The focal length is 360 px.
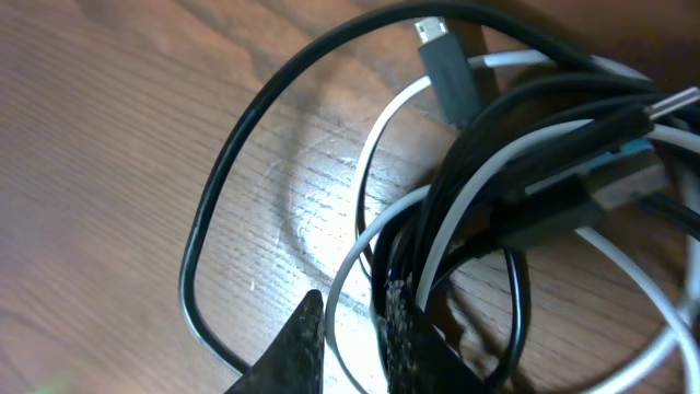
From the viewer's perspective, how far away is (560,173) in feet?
0.246

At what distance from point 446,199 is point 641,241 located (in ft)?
0.177

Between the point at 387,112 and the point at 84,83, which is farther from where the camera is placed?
the point at 84,83

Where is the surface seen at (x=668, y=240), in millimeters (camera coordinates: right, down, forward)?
(81, 11, 89)

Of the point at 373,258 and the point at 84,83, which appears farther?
the point at 84,83

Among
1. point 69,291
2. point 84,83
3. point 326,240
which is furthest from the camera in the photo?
point 69,291

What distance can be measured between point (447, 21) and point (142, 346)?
0.658ft

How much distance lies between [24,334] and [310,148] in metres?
0.240

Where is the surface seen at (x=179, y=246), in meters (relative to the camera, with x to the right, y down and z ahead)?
(-0.072, 0.022, 0.152)

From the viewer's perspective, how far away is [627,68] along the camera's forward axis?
82 mm

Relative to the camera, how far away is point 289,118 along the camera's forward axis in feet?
0.387

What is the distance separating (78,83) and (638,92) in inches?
7.62

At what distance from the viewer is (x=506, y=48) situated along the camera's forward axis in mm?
91

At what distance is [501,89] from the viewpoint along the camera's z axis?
0.093m

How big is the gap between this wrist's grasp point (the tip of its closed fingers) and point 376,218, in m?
0.032

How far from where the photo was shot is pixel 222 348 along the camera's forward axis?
0.158 metres

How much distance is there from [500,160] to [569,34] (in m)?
0.038

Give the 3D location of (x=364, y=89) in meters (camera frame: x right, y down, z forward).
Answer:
(0.005, -0.032, 0.106)

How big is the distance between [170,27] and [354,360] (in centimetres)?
13.9

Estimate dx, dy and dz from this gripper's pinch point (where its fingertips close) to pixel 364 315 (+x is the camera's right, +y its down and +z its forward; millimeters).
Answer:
(7, 8, 32)

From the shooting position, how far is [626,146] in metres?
0.074

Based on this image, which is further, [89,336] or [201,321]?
[89,336]

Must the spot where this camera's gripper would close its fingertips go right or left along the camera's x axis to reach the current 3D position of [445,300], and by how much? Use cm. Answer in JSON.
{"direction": "right", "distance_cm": 3.2}

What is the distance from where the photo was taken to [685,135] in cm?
7.3

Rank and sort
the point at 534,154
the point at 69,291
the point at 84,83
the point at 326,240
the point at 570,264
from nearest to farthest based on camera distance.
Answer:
the point at 534,154
the point at 570,264
the point at 326,240
the point at 84,83
the point at 69,291

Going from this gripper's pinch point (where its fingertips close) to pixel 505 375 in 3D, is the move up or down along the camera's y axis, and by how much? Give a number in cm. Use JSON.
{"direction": "down", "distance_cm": 2.1}

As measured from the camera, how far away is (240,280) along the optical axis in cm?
14.5
